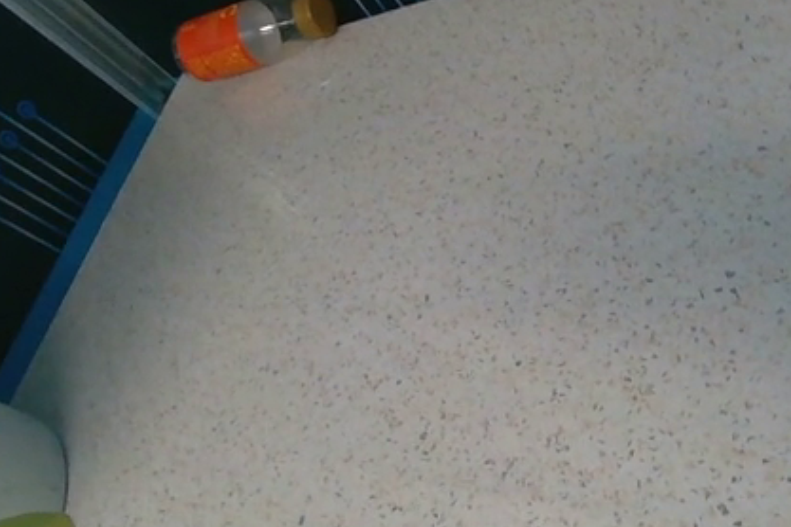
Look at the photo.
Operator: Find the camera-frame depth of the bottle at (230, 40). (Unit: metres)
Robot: 0.652 metres
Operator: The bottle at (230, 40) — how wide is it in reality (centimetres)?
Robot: 5.6 centimetres
